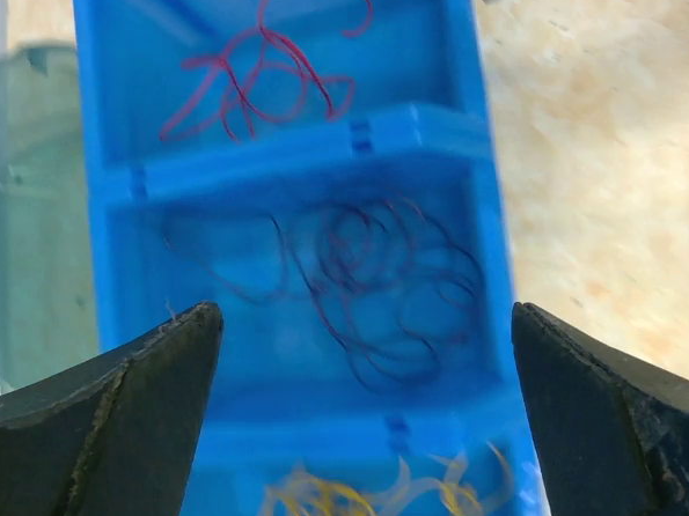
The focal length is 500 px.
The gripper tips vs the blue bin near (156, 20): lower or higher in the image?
lower
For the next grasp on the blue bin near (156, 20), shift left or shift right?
left
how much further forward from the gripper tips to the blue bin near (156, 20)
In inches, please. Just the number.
11.0
